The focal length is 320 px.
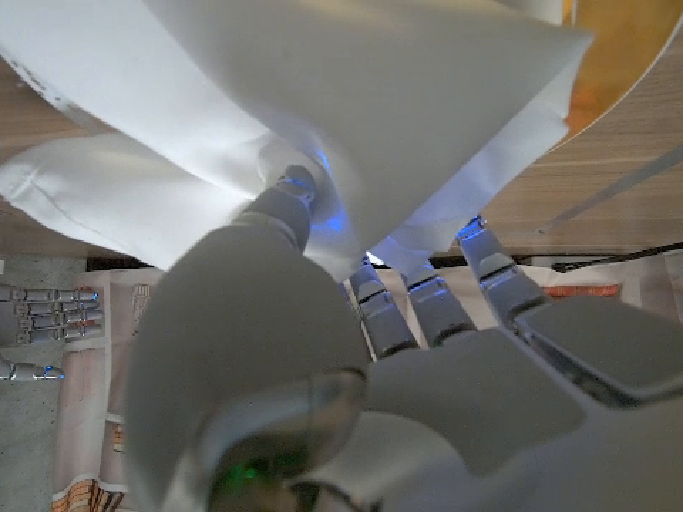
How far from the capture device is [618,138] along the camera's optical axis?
0.210 meters

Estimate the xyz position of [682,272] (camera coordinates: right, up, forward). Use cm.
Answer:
(58.5, -2.8, 57.9)

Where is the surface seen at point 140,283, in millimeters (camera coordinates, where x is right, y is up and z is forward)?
(-572, -73, 858)

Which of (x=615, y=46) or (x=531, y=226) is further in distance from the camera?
(x=531, y=226)

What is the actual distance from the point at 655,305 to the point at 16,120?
897 millimetres

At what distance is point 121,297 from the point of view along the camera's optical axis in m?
0.864

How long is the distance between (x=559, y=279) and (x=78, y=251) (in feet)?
3.586

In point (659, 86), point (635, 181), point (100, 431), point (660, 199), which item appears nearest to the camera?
point (659, 86)

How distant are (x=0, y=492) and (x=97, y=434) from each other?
11.55 inches

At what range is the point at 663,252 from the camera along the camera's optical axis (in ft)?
1.942

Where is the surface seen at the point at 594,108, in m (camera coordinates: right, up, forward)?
(0.109, 0.058, 0.147)

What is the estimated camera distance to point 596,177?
26.8cm

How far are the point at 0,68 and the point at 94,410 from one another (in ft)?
3.213

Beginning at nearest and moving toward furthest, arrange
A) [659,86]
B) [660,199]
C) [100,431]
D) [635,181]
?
[659,86], [635,181], [660,199], [100,431]

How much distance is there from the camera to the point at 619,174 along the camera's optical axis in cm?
26.1

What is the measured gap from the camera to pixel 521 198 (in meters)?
0.322

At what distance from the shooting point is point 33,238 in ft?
1.970

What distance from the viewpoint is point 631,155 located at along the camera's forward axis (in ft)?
0.764

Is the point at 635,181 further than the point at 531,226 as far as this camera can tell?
No

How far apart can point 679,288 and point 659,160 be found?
20.26 inches

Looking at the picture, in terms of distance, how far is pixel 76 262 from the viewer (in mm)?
978

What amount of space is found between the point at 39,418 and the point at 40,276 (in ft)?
1.299

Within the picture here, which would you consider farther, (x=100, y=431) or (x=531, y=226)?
(x=100, y=431)
